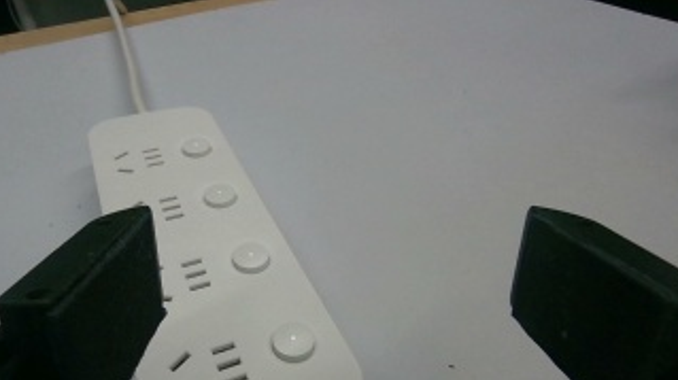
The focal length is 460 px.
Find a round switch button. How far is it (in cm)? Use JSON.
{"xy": [292, 338], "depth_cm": 15.4}
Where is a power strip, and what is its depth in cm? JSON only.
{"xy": [251, 374], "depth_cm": 14.6}
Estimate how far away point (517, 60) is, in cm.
41.7
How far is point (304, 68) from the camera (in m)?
0.388
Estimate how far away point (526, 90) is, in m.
0.372
